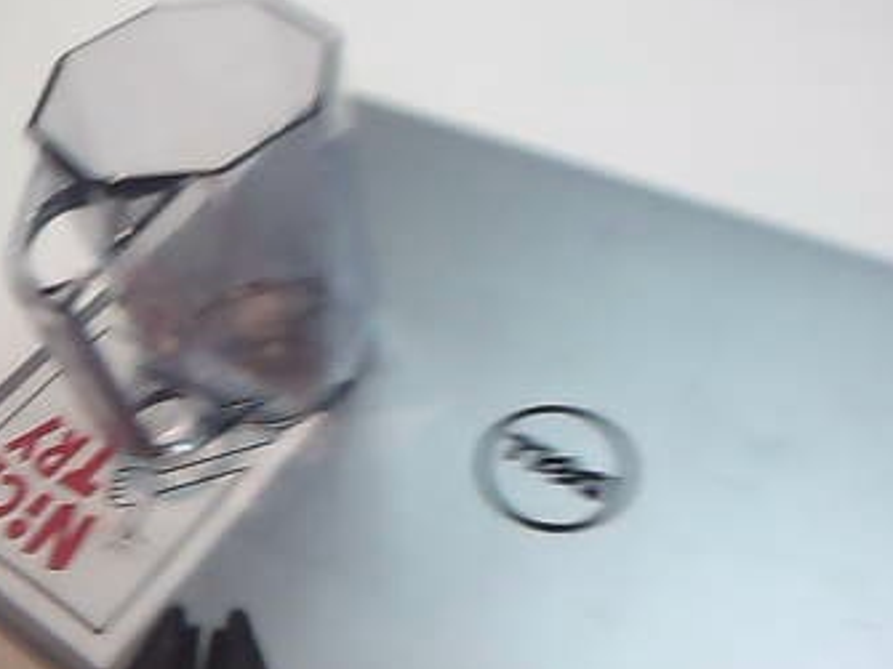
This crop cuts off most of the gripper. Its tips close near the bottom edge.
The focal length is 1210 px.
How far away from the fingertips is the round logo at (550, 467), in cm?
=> Estimated at 24.2 centimetres.
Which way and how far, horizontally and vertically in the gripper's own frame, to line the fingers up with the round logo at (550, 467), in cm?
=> Shift 6.6 centimetres right and 15.2 centimetres down.
